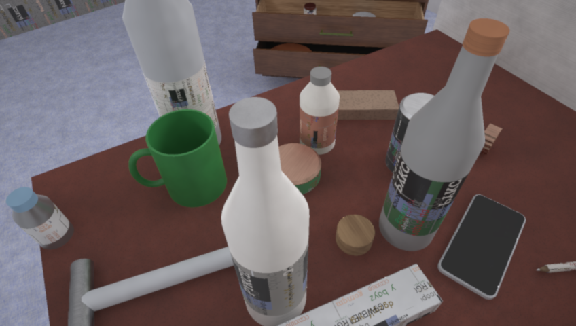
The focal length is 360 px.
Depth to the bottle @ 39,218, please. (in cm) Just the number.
46.2
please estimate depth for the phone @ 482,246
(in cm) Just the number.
48.5
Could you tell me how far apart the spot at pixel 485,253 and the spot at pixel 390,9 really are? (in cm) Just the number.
178.3
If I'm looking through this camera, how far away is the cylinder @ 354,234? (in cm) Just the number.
48.2
